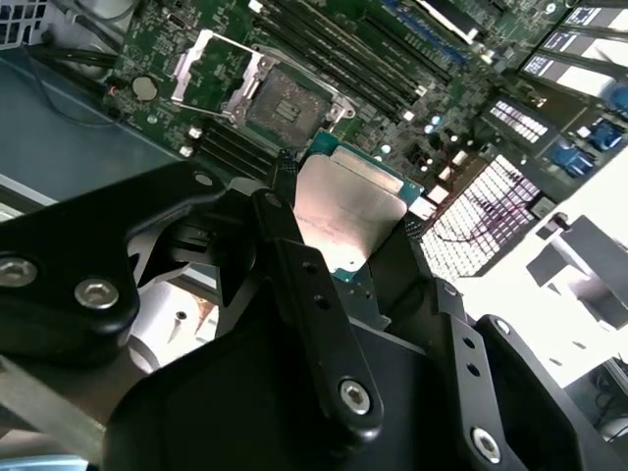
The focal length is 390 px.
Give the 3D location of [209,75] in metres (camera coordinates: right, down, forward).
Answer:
(-0.087, -0.135, 0.330)

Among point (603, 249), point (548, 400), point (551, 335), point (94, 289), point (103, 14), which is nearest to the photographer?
point (94, 289)

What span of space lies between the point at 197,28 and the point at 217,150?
101mm

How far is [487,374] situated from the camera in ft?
0.278

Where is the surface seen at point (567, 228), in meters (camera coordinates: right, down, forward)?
(0.149, -0.003, 0.226)

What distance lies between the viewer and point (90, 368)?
0.200 ft

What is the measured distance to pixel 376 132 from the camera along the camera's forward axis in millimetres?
352

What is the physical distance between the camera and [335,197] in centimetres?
14.1

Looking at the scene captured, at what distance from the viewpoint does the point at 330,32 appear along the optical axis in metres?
0.310

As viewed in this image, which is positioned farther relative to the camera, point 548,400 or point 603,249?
point 603,249

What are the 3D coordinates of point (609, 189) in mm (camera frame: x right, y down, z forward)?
(166, -24, 214)

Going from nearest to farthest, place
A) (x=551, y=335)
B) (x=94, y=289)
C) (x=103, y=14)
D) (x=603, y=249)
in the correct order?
(x=94, y=289) < (x=103, y=14) < (x=603, y=249) < (x=551, y=335)

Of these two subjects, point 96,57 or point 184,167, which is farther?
point 96,57

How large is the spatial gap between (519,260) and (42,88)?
1.255 ft

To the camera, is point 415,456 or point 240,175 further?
point 240,175

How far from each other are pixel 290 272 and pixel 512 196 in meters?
0.249

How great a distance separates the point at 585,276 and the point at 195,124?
457 millimetres

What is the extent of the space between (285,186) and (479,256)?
19.4cm

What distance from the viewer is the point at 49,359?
0.190ft

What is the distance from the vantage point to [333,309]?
0.078 meters

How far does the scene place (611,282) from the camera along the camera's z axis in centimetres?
32.6

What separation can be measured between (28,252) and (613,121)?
292mm

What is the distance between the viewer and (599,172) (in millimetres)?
209
